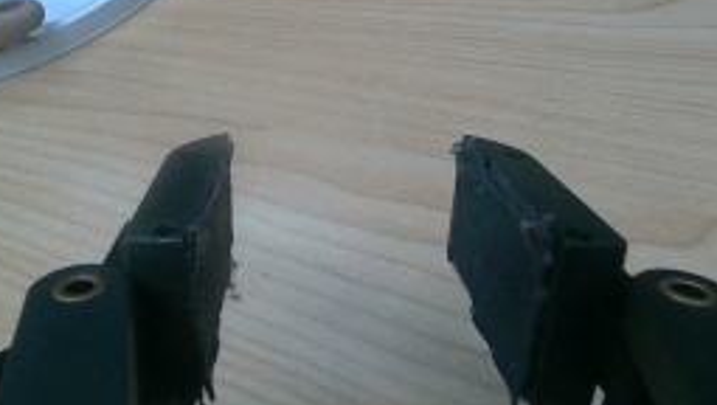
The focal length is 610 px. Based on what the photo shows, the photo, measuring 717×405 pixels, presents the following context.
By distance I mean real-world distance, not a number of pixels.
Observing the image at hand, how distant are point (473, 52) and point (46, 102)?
0.164 metres

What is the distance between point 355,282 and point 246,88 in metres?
0.092

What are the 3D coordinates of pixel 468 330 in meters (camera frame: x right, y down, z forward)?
(0.026, 0.031, 0.157)

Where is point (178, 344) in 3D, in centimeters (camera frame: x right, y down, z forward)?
(-2.3, 1.8, 7.6)

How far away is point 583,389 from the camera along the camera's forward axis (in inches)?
3.29

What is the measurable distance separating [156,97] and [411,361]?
0.137 m

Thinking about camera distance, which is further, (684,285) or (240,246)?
(240,246)

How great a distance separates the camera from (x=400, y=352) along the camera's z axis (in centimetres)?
15.5

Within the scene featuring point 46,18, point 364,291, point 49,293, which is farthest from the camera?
point 46,18

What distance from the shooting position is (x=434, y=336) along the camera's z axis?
15.7 centimetres

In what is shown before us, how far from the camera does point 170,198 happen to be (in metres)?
0.081

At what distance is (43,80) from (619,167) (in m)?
0.214

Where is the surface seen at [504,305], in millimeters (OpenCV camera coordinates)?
(20, 14, 88)

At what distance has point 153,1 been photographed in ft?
0.860

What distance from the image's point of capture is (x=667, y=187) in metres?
0.178

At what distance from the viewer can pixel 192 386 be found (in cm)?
7.8

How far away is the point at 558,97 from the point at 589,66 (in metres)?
0.018

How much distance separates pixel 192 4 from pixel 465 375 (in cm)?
19.3

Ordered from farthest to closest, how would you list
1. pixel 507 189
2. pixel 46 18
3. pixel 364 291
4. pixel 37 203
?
1. pixel 46 18
2. pixel 37 203
3. pixel 364 291
4. pixel 507 189

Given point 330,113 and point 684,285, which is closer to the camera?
point 684,285

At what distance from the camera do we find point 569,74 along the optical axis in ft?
0.683

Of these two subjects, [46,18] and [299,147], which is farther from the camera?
[46,18]

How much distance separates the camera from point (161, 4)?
26.0cm
